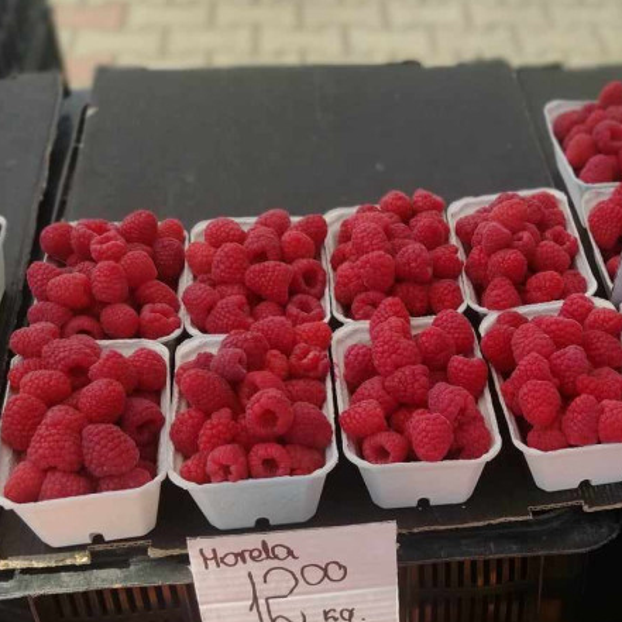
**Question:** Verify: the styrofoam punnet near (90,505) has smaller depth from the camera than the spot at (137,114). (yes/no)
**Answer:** Yes

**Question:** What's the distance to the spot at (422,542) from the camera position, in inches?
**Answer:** About 28.8 inches.

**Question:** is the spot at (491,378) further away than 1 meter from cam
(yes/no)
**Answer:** No

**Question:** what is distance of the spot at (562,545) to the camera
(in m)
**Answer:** Estimated at 0.735 meters.

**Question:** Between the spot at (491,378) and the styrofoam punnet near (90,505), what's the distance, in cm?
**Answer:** roughly 21.8 centimeters

